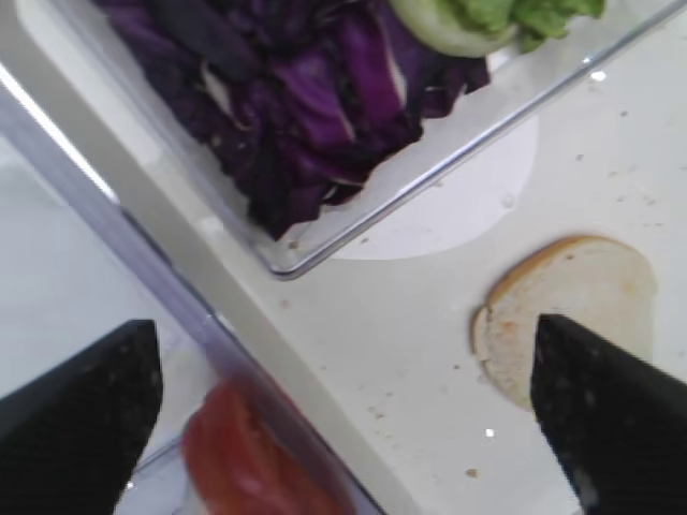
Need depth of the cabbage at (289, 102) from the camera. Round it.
Roughly 18 centimetres.
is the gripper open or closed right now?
it's open, with its two dark fingers well apart.
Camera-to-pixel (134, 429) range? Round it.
Roughly 11 centimetres.
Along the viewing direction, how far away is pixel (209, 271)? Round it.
Roughly 21 centimetres.
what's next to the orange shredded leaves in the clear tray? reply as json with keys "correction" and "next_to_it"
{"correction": "the shredded leaves are purple, not orange", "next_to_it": "a green leafy vegetable"}
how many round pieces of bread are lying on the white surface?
there's just one.
